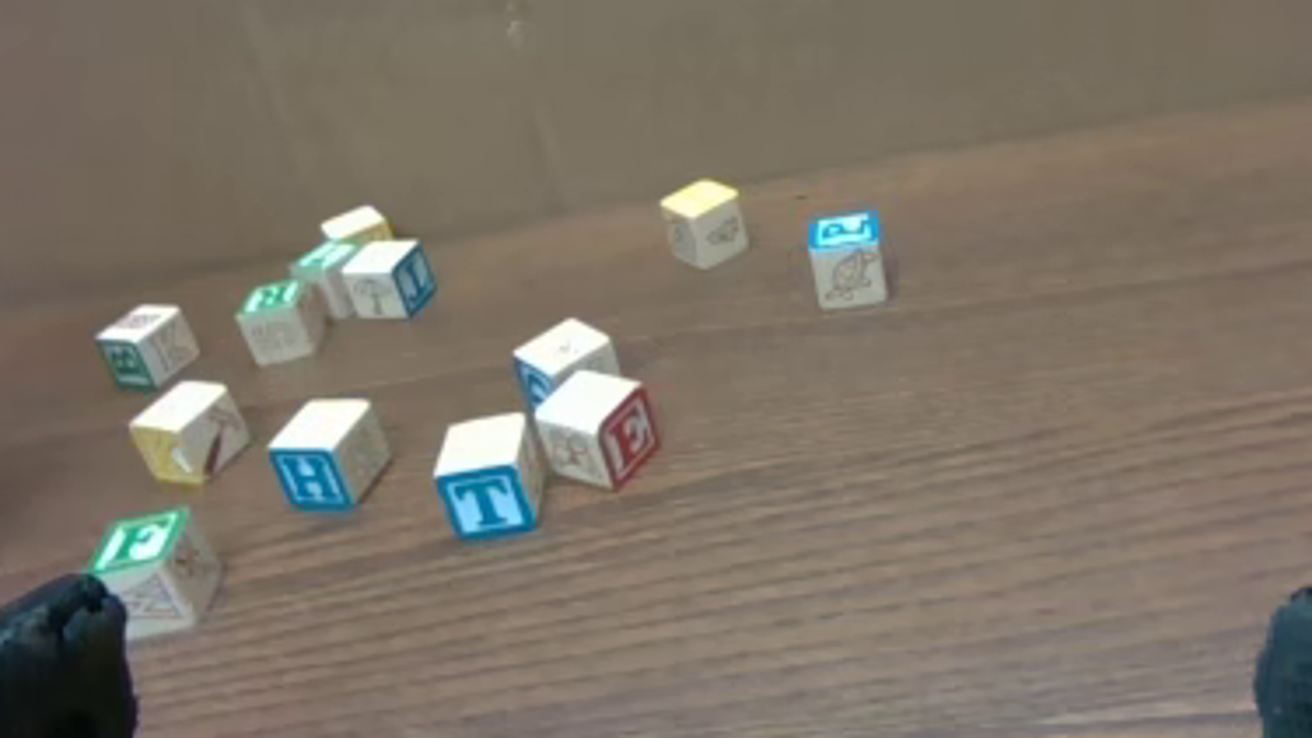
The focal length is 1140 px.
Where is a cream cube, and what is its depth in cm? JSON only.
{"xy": [190, 431], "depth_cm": 46.9}
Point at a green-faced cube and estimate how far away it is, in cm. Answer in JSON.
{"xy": [159, 568], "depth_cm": 38.4}
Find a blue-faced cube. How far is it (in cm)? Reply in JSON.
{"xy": [488, 463], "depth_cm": 39.4}
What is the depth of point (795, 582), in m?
0.355
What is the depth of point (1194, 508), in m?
0.346
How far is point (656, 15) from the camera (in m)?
0.604
